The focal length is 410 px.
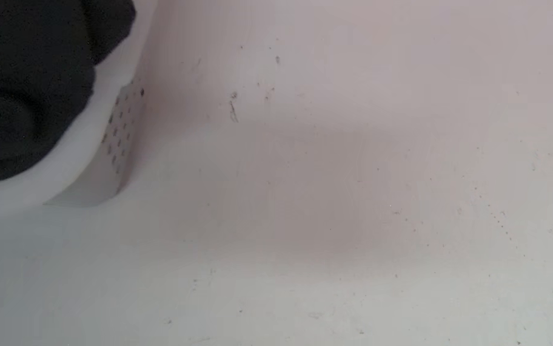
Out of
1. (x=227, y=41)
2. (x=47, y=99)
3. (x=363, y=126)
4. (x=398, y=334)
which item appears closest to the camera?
(x=47, y=99)

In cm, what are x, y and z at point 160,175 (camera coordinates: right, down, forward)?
(-7.2, 0.2, 29.6)

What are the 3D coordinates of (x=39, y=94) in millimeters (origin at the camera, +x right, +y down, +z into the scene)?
(-80, -25, 168)

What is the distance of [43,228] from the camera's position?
0.288m

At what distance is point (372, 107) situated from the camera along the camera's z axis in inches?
12.00

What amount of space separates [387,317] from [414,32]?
21.8 centimetres

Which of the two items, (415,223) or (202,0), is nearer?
(415,223)

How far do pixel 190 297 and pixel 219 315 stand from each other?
0.021m

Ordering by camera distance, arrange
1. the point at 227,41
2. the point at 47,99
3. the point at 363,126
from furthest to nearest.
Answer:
the point at 227,41
the point at 363,126
the point at 47,99

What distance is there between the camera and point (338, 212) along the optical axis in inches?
10.84

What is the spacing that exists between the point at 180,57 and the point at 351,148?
14.2cm

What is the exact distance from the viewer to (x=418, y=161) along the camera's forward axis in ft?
0.934

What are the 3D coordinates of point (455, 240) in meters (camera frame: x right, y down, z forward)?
(0.123, 0.044, 0.260)

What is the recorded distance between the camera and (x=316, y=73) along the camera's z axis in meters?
0.319

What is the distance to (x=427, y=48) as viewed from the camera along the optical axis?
32.3 cm

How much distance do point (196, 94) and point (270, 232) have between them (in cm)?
11.2

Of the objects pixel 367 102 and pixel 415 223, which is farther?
pixel 367 102

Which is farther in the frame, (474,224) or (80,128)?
(474,224)

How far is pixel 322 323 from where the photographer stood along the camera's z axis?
250 mm

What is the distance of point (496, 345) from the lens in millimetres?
232

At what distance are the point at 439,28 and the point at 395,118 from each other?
9.5cm

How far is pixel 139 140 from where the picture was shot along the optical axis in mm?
307

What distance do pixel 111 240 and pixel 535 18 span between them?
373 millimetres
